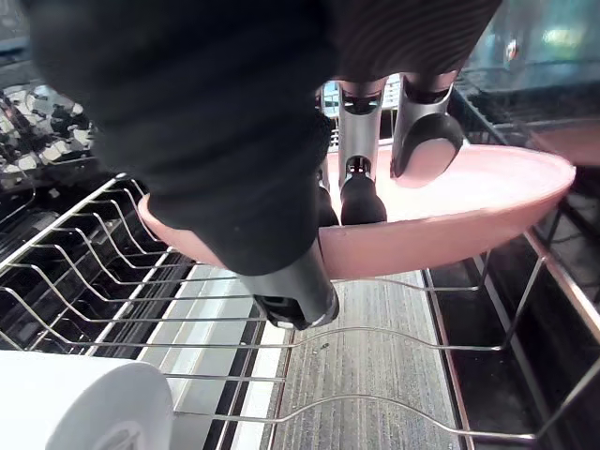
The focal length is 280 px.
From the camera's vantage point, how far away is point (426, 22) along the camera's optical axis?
61mm

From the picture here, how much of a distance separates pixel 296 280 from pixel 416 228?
0.127 feet

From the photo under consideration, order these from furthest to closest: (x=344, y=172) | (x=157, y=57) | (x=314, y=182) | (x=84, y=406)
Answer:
(x=344, y=172), (x=84, y=406), (x=314, y=182), (x=157, y=57)

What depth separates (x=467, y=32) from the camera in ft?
0.21

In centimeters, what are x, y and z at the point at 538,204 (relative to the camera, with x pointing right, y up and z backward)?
(7.8, 1.0, -9.0)

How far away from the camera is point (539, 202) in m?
0.09

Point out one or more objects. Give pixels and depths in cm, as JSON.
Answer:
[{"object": "cup", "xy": [78, 406], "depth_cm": 9.1}]

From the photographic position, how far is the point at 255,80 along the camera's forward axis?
0.153ft

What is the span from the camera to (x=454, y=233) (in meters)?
0.09

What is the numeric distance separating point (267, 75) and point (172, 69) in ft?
0.05

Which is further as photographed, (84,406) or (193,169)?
(84,406)

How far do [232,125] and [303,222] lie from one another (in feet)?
0.10

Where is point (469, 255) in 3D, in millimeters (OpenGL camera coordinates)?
(59, -6, -95)

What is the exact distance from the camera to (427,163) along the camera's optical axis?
122 mm

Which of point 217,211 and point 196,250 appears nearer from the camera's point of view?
point 217,211

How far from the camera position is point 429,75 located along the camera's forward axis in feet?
0.27

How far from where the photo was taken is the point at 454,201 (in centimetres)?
17.0

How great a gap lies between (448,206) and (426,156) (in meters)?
0.06
